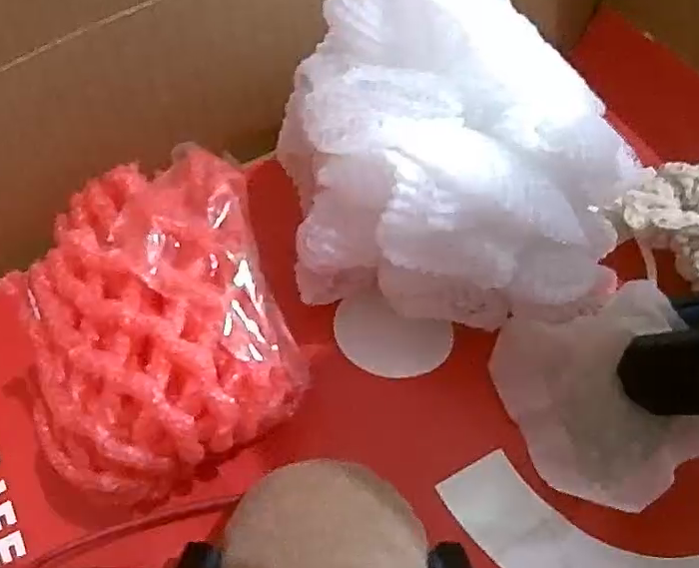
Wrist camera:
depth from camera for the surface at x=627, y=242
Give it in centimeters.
17.6
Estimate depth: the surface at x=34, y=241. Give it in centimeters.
17.0
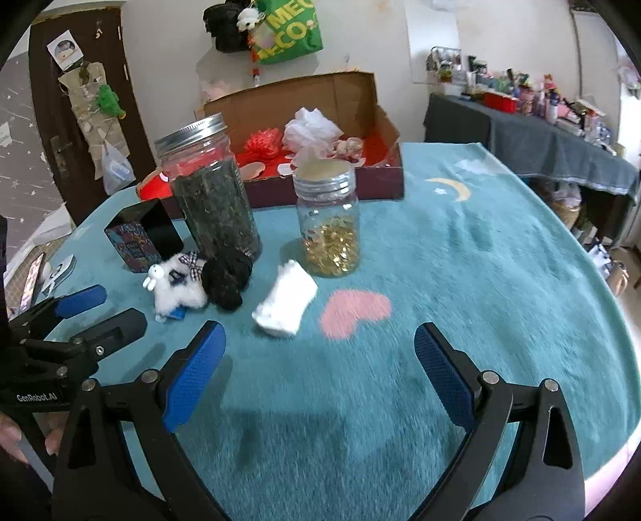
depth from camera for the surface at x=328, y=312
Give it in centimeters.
16.1
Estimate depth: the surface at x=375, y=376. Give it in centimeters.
12.2
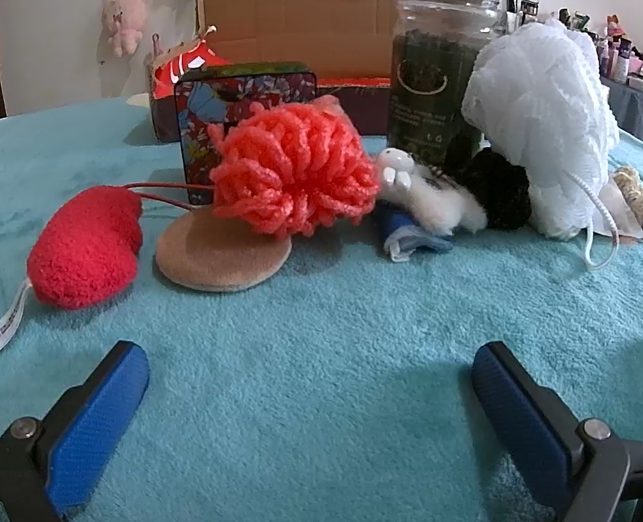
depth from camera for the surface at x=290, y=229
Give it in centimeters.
13.0
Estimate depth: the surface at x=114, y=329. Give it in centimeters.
12.0
